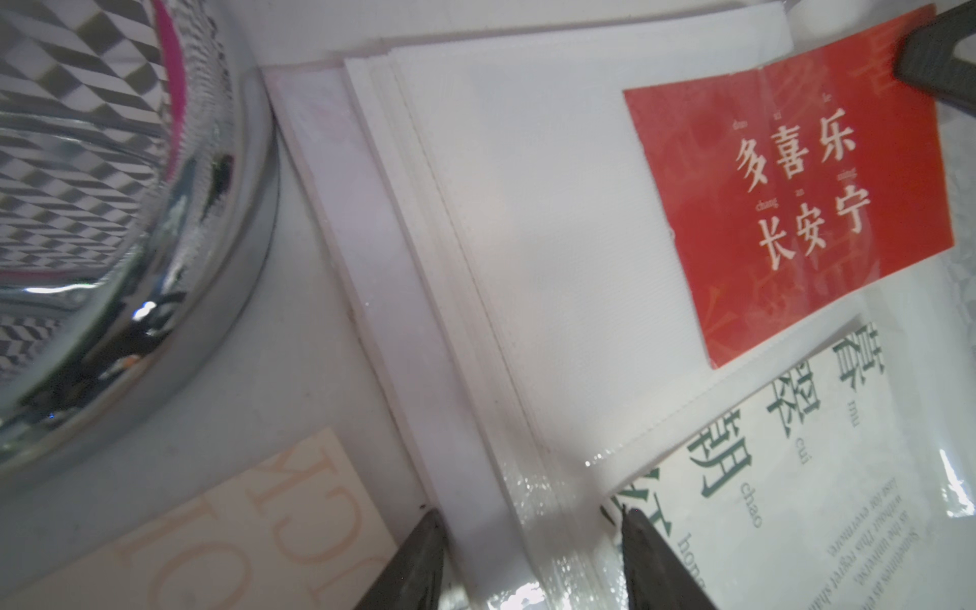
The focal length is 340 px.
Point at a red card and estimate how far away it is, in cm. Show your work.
Pixel: (794, 157)
Edges: (781, 61), (847, 293)
Span in pixels = √((847 - 781)² + (293 - 61)²) = 241 px
Actual span ≈ 10.4 cm
Depth = focal length × actual span / span in pixels = 340 × 10.4 / 241 = 14.7 cm
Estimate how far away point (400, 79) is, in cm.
10.0
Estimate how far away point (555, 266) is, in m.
0.111
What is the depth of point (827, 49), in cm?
16.0
